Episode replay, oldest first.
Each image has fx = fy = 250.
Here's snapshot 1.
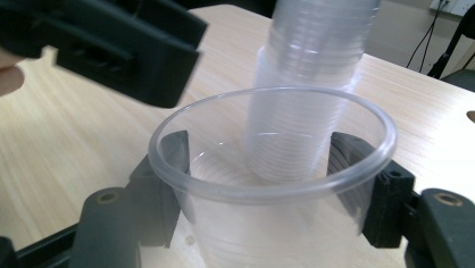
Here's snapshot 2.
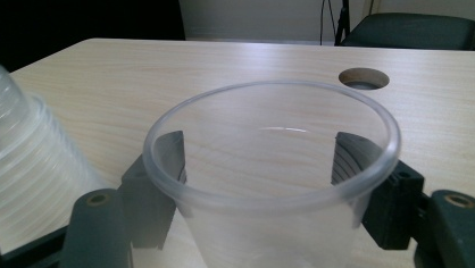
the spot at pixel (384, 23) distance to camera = 96.6 cm.
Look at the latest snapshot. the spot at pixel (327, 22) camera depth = 127.2 cm.
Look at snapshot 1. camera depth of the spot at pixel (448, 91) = 37.0 cm.
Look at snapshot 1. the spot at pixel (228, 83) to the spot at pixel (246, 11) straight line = 34.1 cm.
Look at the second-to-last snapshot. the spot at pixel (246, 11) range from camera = 57.6 cm.
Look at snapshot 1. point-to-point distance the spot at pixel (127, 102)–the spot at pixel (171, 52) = 21.3 cm.
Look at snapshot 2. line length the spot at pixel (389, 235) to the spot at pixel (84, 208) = 8.6 cm.
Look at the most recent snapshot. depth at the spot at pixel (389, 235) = 7.4 cm.
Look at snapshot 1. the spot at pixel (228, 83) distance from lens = 31.8 cm.
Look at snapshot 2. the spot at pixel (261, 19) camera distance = 141.6 cm.
